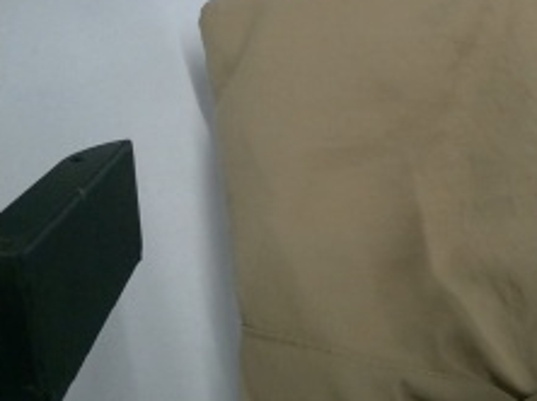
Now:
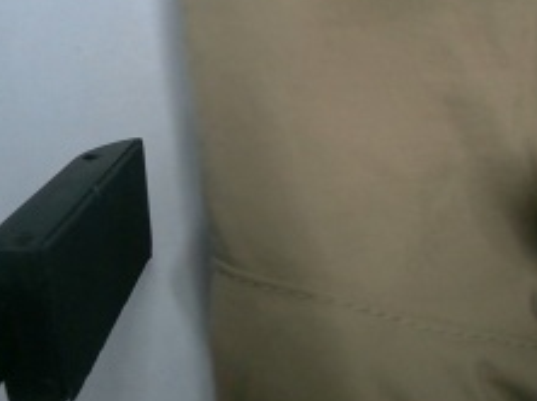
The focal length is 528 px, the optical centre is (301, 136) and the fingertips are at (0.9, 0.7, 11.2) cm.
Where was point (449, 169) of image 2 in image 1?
[397, 261]
